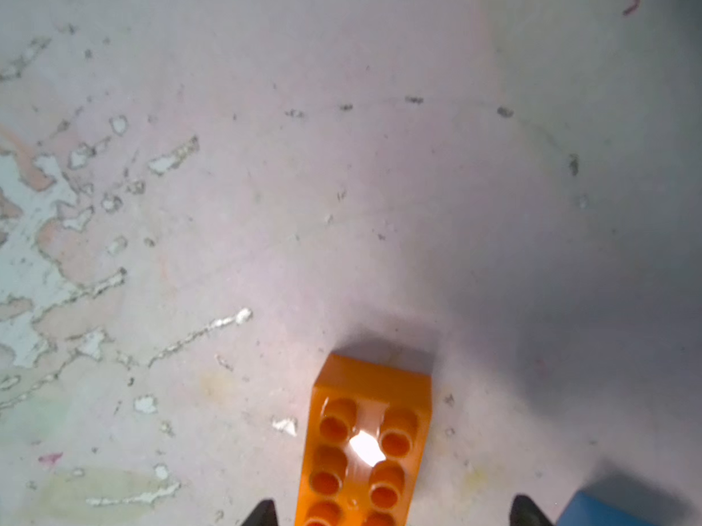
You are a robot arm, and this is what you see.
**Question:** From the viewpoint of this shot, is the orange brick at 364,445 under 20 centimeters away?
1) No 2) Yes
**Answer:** 2

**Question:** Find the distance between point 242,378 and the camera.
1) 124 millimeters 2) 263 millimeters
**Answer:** 1

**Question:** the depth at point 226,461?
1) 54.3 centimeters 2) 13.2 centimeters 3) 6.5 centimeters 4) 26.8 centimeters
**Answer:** 2

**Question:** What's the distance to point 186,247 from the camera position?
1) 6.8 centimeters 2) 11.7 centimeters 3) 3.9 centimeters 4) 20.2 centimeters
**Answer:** 2

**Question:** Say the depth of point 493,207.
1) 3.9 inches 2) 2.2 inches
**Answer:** 1

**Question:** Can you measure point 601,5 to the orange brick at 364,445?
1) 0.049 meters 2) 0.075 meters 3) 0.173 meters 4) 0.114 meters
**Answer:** 4

